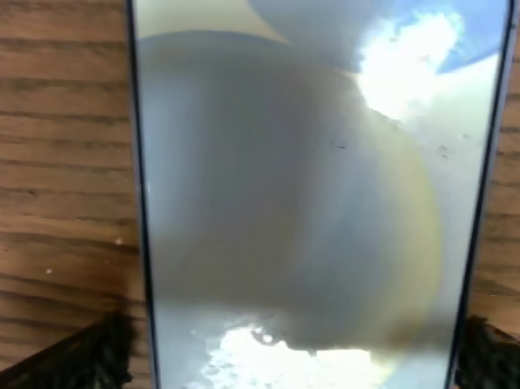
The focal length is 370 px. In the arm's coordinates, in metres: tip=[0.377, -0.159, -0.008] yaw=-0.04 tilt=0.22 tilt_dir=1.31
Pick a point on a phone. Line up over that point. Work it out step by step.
Phone: at (309, 196)
Spot straight below the gripper: (294, 339)
Error right in the picture: about 0.002 m
Error up in the picture: about 0.038 m
Picture right, in the arm's axes = (cos(yaw), sin(yaw)) = (cos(-0.04), sin(-0.04)) = (0.999, -0.040)
Picture up, in the arm's axes = (-sin(yaw), cos(yaw)) = (0.040, 0.999)
Move = error right * picture right + error up * picture up = 0.002 * (0.999, -0.040) + 0.038 * (0.040, 0.999) = (0.004, 0.038) m
New position = tip + move = (0.377, -0.159) + (0.004, 0.038) = (0.381, -0.121) m
Length of the move = sqrt(0.004^2 + 0.038^2) = 0.038 m
Lined up to begin with (within 0.02 m)? 0.038 >= 0.02, so no
